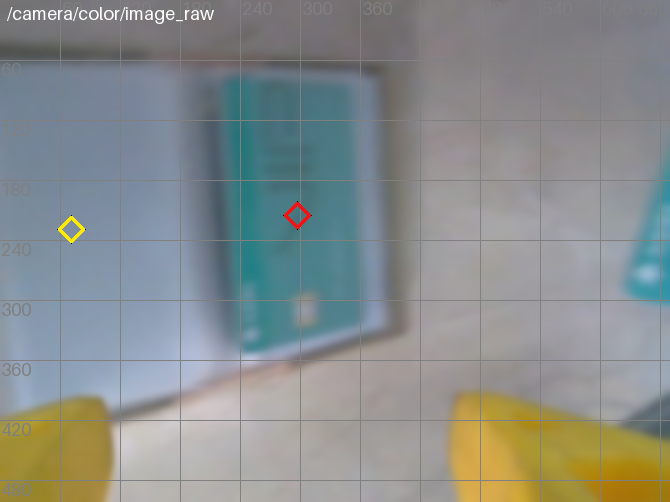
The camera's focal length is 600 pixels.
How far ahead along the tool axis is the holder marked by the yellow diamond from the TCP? ~76 mm
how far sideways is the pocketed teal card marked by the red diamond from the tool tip 7 mm right
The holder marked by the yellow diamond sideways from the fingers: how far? 56 mm left
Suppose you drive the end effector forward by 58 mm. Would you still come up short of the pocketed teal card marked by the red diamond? Yes
